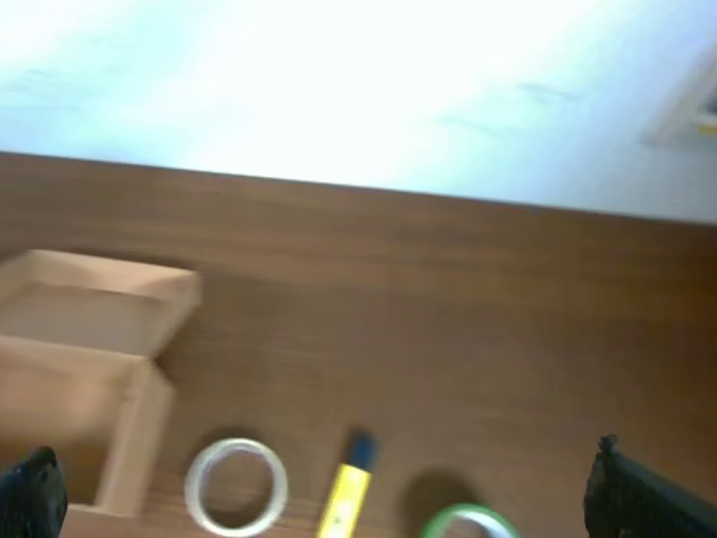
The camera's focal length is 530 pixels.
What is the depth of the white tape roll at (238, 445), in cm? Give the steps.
True size ≈ 9.9 cm
Edges: (186, 487), (287, 487)
Size in the image = 287 − 186 = 101 px
Depth = focal length × true size / size in the image = 530 × 9.9 / 101 = 52.0 cm
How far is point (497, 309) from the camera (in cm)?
63.7
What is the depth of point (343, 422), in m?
0.570
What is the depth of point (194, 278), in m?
0.618
